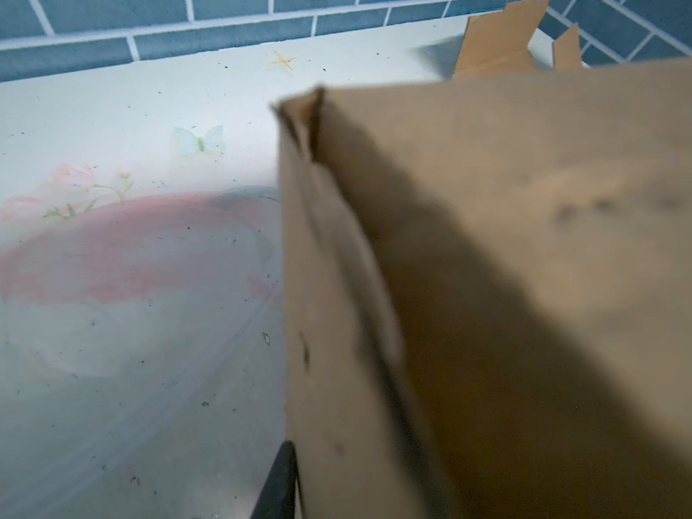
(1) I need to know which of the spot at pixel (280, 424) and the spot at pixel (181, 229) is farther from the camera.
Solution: spot at pixel (181, 229)
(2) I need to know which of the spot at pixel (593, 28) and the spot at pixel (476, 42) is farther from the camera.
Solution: spot at pixel (593, 28)
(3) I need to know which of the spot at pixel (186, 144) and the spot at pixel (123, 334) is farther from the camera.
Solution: spot at pixel (186, 144)
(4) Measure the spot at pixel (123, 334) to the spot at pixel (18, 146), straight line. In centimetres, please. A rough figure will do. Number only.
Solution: 17
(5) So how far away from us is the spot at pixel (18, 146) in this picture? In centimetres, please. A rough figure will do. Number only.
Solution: 19
